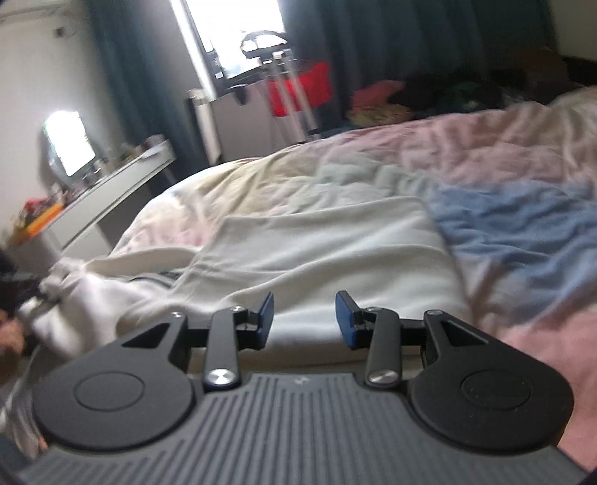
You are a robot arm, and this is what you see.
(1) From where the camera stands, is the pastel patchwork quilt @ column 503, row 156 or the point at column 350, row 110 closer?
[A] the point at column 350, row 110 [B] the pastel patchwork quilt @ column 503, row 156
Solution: B
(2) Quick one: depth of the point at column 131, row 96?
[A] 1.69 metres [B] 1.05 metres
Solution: A
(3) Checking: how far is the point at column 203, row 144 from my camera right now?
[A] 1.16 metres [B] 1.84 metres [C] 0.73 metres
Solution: A
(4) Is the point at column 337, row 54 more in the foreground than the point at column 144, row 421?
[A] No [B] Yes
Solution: A
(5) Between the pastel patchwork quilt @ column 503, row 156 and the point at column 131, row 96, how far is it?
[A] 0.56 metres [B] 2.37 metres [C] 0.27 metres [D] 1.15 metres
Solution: B
